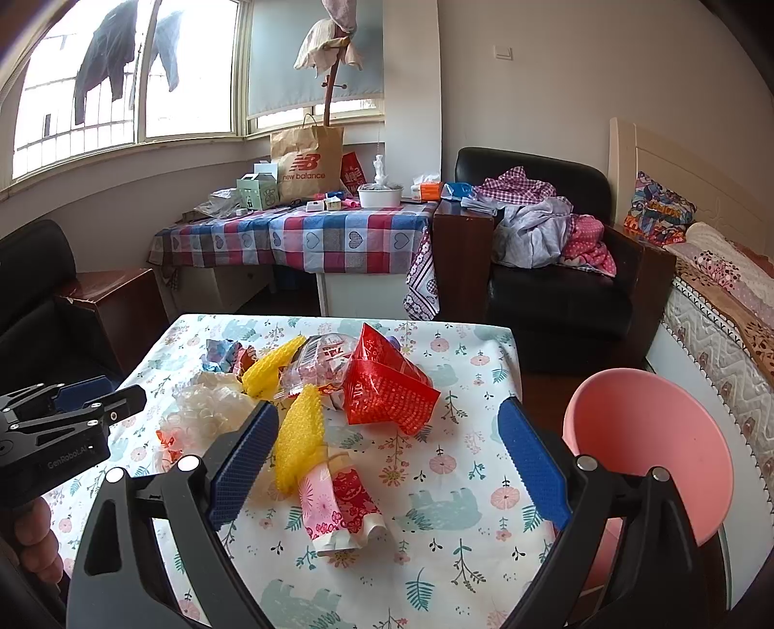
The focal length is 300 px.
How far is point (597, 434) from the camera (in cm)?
25.8
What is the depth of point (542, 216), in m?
0.939
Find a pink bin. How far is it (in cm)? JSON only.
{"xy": [627, 418], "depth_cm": 25.0}
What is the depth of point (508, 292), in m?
0.859
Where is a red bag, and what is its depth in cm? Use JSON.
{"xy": [385, 387], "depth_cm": 24.1}
